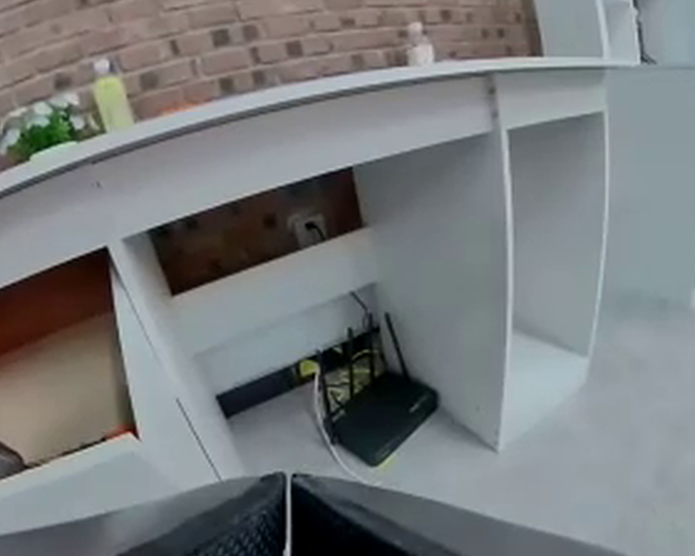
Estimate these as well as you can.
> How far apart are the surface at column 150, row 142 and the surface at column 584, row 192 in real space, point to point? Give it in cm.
79.9 centimetres
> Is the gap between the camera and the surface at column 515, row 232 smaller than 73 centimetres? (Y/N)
N
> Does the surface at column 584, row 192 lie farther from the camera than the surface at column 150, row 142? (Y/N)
Y
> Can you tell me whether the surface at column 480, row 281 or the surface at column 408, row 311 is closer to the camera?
The surface at column 480, row 281
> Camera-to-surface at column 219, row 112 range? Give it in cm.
27.8 centimetres
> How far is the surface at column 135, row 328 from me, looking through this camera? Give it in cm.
31.9 centimetres
